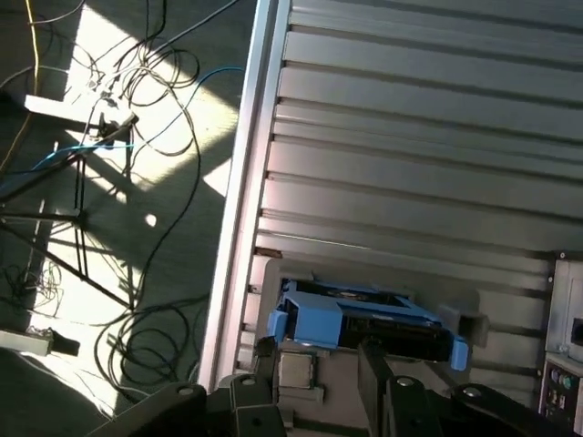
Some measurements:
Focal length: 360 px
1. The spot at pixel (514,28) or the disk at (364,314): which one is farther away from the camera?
The spot at pixel (514,28)
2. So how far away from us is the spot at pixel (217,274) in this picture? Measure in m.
Approximately 0.374 m
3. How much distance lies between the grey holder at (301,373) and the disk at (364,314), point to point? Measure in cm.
Approximately 15.7 cm
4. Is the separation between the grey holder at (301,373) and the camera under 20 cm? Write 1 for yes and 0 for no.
0
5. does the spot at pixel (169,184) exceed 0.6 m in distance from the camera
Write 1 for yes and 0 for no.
1
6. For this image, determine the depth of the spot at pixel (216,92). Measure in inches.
Approximately 47.9 in
